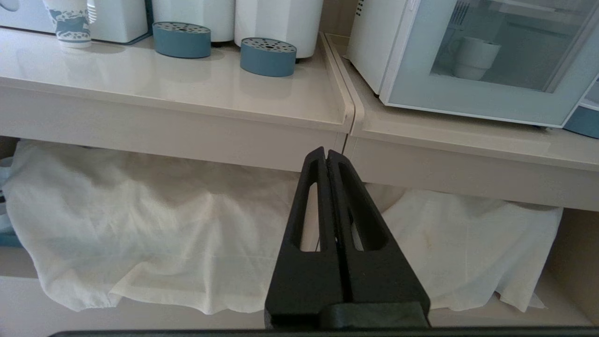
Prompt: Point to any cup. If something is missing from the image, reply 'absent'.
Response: 471,58

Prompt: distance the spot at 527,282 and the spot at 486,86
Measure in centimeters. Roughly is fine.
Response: about 58 centimeters

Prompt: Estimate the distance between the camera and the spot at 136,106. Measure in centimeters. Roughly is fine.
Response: about 46 centimeters

